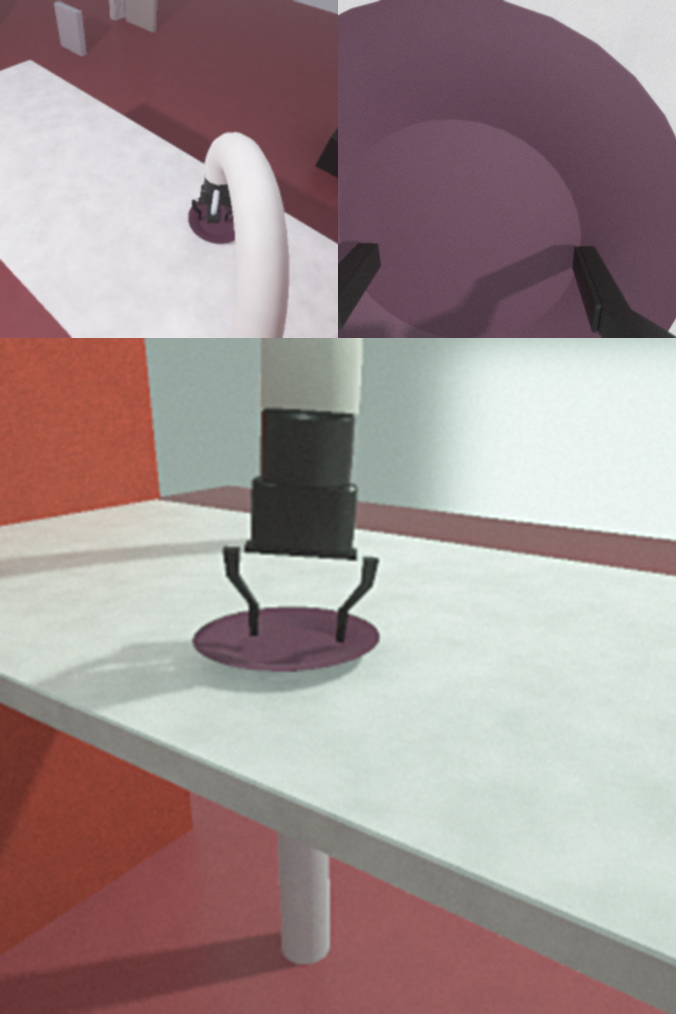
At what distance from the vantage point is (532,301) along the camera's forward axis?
124mm

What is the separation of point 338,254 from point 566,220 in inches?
3.47

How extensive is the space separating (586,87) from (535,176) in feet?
0.11

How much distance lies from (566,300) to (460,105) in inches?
3.24

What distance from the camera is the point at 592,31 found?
0.10 m

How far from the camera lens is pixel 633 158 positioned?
0.10 metres

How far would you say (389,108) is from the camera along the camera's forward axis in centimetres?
10.2

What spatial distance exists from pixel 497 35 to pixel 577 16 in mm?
27

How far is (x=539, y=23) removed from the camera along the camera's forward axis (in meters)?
0.09

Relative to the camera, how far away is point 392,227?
11.8 centimetres

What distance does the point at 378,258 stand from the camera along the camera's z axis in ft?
0.36

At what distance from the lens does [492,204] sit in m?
0.11

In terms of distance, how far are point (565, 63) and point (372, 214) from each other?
0.09 m

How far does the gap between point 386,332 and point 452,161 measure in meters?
0.08

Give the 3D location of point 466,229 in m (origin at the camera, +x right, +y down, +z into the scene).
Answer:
(-0.015, 0.022, 0.116)

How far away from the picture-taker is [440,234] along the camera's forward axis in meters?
0.12

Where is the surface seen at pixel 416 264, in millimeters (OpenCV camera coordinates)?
(-35, 37, 122)

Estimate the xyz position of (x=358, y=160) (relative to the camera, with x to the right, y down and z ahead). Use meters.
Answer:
(-0.052, -0.003, 0.112)
